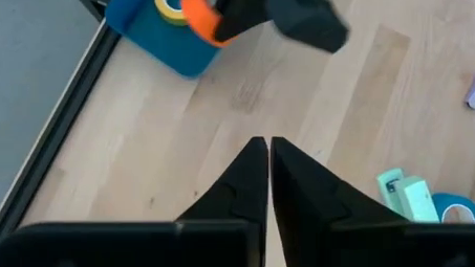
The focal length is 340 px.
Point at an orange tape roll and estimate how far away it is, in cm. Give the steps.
Pixel: (201, 10)
Opposite edges: (184, 20), (217, 12)
Size in the image = √((217 - 184)² + (20 - 12)²) = 34 px
True size ≈ 3.1 cm
Distance = focal length · true size / size in the image = 340 · 3.1 / 34 = 31.0 cm
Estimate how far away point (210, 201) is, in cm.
6.5
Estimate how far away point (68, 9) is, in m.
1.266
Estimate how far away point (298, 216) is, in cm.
7.4
